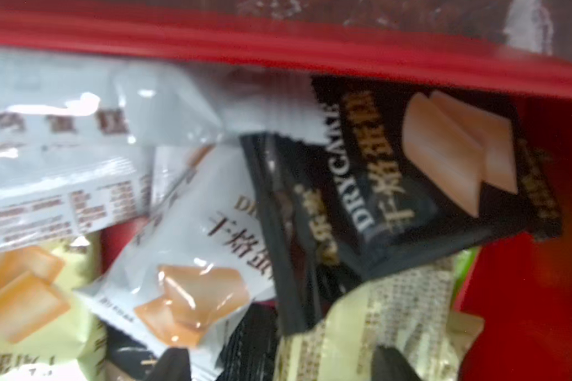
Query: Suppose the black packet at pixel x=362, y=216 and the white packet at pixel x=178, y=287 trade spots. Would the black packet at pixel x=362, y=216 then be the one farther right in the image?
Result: no
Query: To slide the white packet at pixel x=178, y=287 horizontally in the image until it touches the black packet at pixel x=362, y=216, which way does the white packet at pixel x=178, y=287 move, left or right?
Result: right
